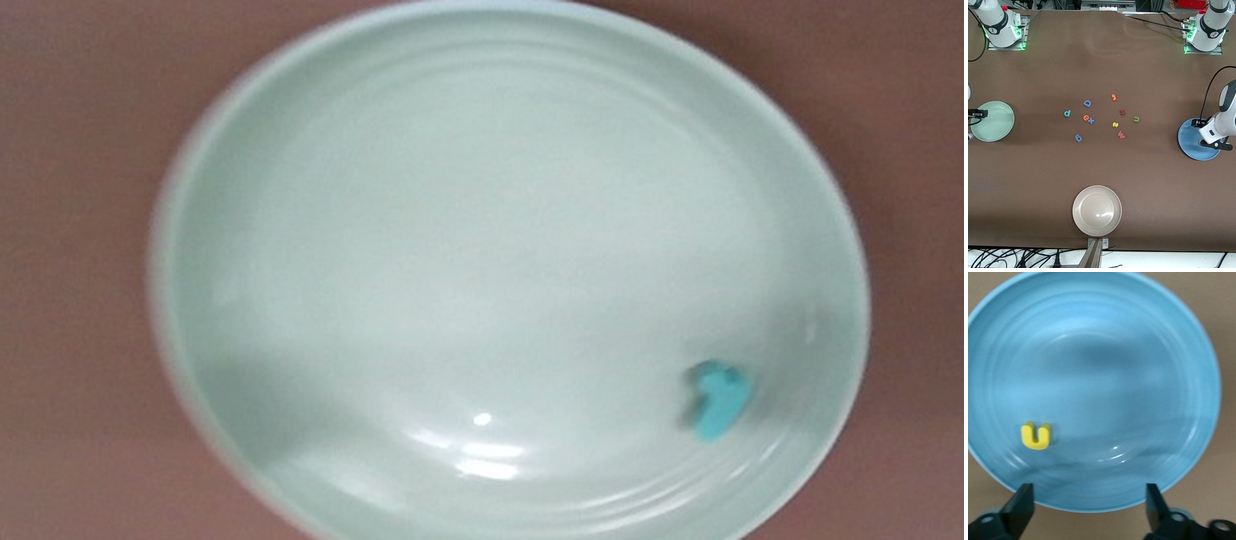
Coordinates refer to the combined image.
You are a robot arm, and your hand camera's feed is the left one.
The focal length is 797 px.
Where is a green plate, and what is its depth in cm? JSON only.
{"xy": [267, 133], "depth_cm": 21.4}
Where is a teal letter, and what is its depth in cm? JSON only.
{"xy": [720, 398], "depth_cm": 25.1}
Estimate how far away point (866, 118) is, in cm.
20.8
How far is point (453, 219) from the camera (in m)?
0.228
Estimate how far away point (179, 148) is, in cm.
22.4
